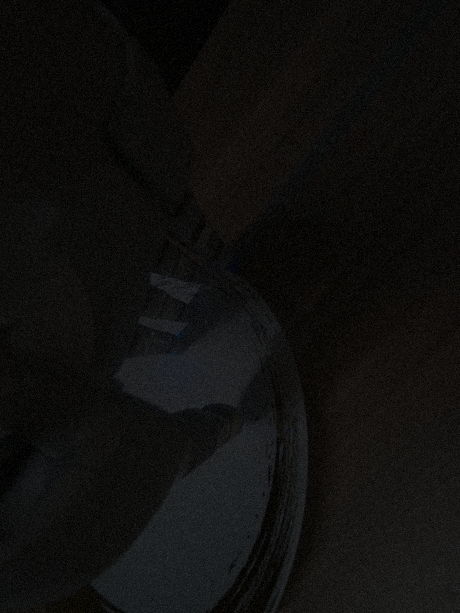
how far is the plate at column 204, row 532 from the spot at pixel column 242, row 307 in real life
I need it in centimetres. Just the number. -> 11.7
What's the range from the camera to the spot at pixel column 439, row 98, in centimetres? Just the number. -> 14.0
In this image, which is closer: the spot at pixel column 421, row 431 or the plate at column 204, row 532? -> spot at pixel column 421, row 431
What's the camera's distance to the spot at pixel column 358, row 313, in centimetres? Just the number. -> 13.6
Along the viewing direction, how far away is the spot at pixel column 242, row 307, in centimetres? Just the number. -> 15.2
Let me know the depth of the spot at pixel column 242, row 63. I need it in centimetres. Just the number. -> 23.5
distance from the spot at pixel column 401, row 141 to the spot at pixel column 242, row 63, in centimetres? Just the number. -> 15.9
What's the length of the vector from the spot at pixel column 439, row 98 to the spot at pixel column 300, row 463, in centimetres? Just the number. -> 17.7
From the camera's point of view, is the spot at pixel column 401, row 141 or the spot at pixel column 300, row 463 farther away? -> spot at pixel column 401, row 141
